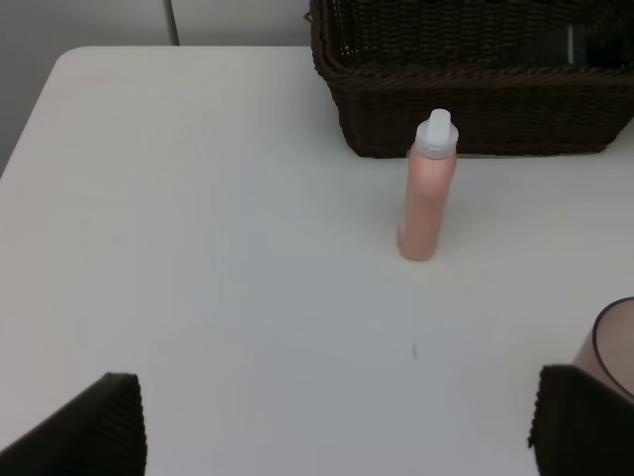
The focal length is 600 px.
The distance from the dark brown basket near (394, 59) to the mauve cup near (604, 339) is 15 inches.
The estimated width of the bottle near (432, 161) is 1 inch.
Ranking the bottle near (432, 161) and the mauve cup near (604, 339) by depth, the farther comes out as the bottle.
